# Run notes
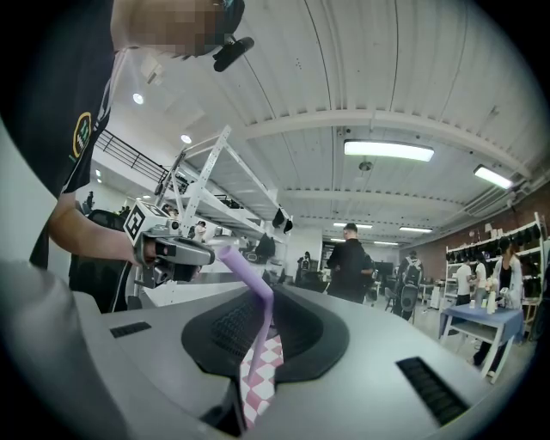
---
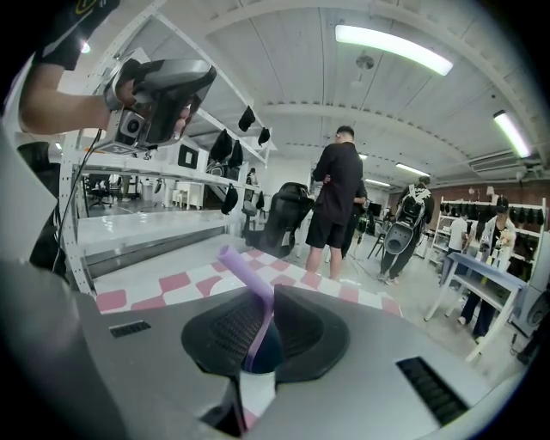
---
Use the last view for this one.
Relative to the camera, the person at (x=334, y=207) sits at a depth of 3 feet.
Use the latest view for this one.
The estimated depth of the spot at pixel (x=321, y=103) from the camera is 6 feet.
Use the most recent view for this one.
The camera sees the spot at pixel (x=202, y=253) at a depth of 5 feet.
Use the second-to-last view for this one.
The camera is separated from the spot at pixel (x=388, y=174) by 6 feet.
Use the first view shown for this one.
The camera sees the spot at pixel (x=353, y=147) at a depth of 4 feet.
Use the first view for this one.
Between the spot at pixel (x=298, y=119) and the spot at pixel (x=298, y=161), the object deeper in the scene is the spot at pixel (x=298, y=161).
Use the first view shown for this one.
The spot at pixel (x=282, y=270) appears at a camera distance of 7 feet.
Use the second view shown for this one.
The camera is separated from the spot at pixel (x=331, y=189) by 3 feet.
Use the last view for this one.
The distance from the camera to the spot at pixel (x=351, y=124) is 8 feet.
